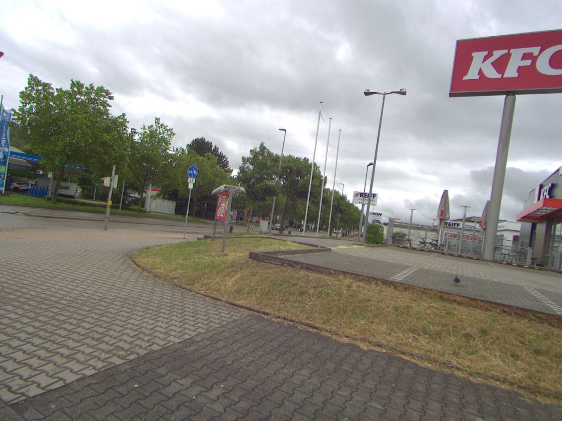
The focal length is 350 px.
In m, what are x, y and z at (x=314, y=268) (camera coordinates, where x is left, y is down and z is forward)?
(-0.60, 1.01, 6.26)

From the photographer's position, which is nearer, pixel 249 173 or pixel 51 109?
pixel 249 173

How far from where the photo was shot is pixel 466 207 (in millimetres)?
20760

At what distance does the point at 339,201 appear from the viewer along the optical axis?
2409 inches

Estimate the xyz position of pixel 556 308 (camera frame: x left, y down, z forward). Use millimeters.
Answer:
(-4545, 1567, 5927)

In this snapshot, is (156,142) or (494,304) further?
(156,142)

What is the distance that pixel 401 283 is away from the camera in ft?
20.5

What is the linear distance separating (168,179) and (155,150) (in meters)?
4.81

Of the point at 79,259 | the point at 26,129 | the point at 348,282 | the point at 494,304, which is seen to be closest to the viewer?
the point at 494,304

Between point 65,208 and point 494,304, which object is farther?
point 65,208

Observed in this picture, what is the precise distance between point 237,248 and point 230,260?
91.5 inches

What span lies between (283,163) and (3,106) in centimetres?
2996

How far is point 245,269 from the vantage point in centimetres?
646

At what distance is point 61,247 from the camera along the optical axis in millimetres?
8747

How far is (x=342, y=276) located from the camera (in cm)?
594

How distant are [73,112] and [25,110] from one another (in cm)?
631

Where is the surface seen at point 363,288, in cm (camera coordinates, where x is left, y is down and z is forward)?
(-131, 120, 558)

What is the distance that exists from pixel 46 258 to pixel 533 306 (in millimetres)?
9224

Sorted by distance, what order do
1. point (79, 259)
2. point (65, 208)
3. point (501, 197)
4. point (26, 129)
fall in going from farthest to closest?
point (65, 208)
point (26, 129)
point (501, 197)
point (79, 259)

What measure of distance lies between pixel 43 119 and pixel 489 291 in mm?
37696

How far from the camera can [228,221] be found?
337 inches

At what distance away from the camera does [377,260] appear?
33.8 ft

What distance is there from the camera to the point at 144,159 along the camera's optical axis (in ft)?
143
